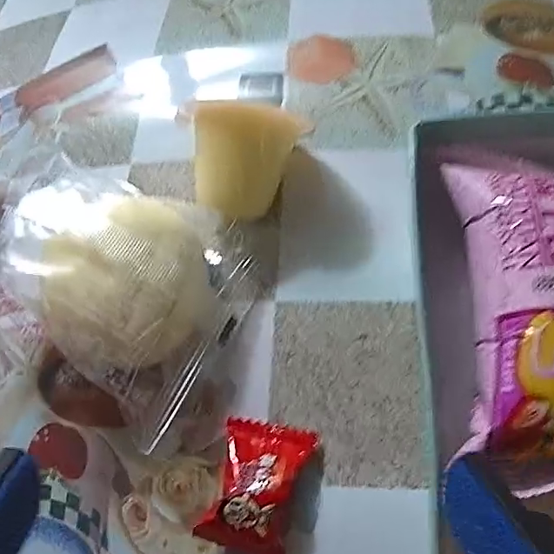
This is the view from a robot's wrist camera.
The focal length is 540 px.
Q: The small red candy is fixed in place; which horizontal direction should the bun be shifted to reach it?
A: Right
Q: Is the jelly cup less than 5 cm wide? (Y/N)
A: Y
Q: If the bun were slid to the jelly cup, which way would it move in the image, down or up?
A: Up
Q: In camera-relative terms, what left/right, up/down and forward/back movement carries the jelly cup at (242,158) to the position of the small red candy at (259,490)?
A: Right by 0.5 cm / down by 10.4 cm / back by 2.2 cm
